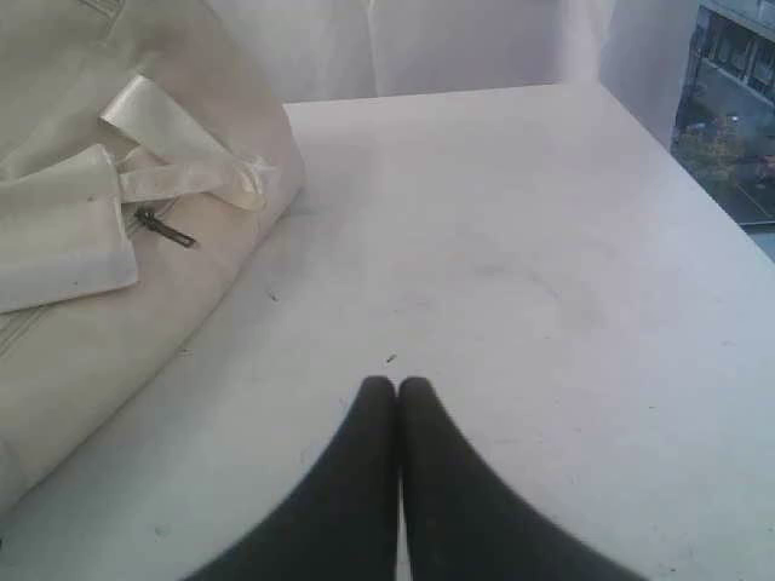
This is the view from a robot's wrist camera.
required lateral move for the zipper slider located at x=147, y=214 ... Left
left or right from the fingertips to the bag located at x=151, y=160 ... Left
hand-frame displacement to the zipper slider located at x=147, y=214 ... Left: 6 in / down: 1 in / forward: 10 in
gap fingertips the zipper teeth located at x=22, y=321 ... 10 in
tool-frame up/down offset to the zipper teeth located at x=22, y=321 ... Down: 2 in
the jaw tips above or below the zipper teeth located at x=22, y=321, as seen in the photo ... Below
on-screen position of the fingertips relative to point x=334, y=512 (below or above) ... Above
